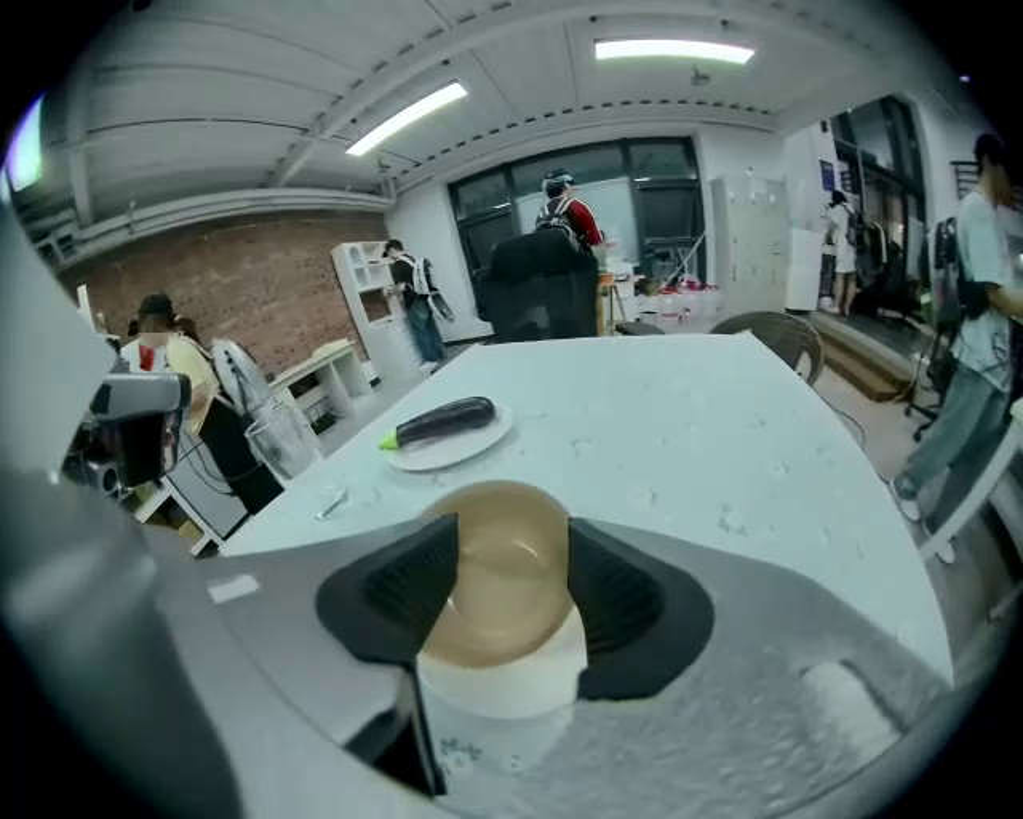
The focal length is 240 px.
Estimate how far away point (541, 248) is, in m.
0.848
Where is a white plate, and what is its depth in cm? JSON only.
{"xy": [435, 453], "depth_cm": 29.4}
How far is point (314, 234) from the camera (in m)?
2.123
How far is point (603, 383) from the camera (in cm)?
36.4
